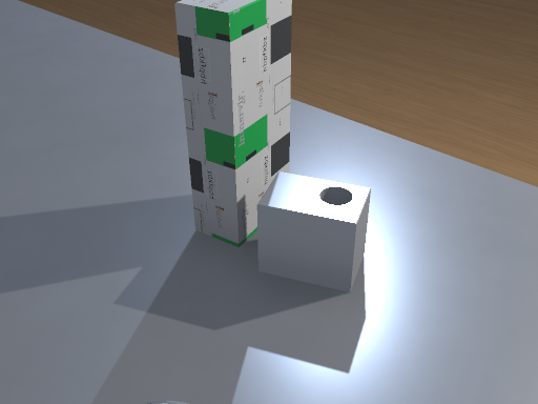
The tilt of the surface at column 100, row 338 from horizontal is 0 deg.
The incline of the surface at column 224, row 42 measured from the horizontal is 90 deg.
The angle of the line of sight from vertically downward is 56 deg.
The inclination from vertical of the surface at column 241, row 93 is 0 deg.
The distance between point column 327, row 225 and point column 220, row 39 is 124 mm.
